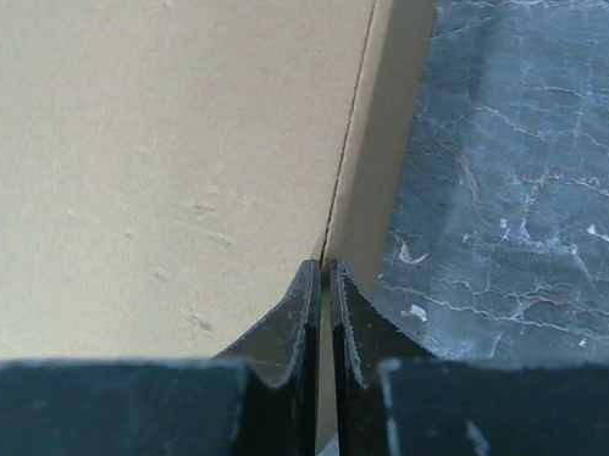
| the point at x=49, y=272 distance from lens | 196 mm. |
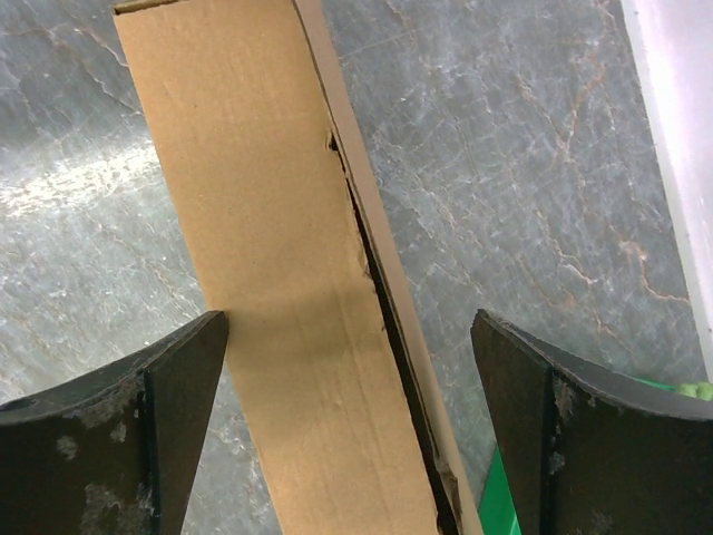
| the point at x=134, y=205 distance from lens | 308 mm. |
